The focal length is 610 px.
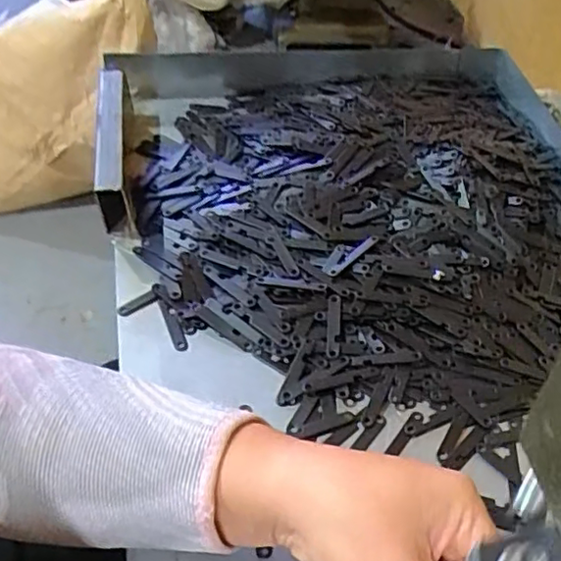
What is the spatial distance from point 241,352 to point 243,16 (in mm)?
2340

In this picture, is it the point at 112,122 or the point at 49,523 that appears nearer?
the point at 49,523

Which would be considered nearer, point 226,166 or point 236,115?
point 226,166

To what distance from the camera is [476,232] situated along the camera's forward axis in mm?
475

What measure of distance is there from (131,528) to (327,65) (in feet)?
1.77

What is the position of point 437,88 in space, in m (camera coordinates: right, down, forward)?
(0.165, -0.194, 0.652)

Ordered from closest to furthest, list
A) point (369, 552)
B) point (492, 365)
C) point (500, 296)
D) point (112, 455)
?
point (369, 552), point (112, 455), point (492, 365), point (500, 296)

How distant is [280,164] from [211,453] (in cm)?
34.1

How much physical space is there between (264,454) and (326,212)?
0.27 meters

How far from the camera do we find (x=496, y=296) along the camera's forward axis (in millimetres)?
447

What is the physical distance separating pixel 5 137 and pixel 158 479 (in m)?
1.57

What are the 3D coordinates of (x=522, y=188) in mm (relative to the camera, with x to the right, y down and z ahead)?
(207, -79, 515)

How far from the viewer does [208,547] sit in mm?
280

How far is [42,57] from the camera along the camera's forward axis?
168.4 cm

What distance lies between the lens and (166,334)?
43.8cm

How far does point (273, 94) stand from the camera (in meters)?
0.64

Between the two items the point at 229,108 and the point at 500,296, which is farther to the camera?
the point at 229,108

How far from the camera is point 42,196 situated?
1782 millimetres

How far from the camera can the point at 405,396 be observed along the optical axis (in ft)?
1.28

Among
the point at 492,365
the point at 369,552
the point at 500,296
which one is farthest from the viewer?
the point at 500,296

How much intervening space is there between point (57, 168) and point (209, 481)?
1616 millimetres

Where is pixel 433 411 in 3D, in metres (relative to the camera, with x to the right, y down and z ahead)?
(0.100, 0.085, 0.385)

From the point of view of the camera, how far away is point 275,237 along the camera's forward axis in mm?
489
